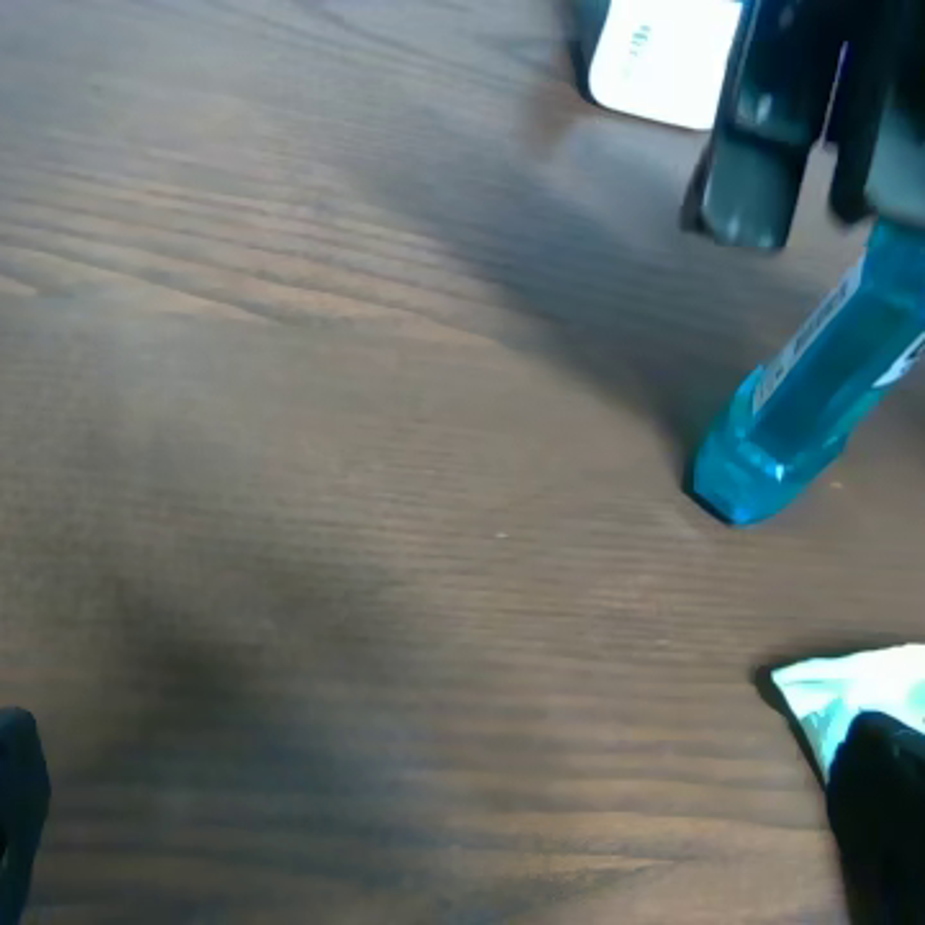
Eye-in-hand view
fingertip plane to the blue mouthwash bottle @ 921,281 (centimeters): 12.7
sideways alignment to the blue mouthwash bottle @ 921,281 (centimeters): 11.8 right
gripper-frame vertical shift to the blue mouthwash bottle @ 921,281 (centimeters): 2.4 up
